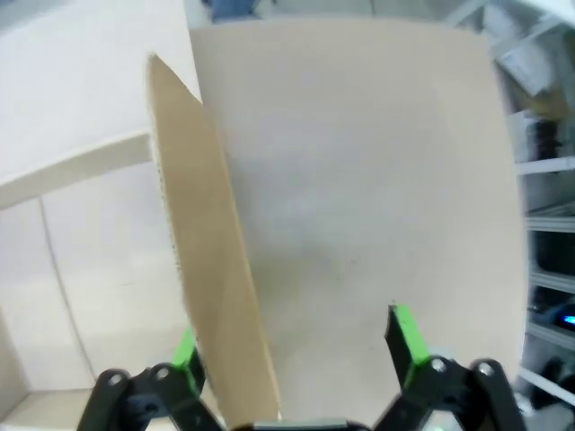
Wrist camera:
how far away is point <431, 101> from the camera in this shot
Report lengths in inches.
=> Roughly 14.6 inches from the viewpoint.
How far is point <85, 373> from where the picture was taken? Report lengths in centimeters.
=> Approximately 31.6 centimeters.
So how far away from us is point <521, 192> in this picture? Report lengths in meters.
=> Close to 0.395 meters.
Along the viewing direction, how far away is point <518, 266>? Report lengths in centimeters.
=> I'd estimate 39.8 centimeters.
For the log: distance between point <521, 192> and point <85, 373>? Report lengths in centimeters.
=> Roughly 64.3 centimeters.
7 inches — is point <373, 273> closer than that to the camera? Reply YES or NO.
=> NO
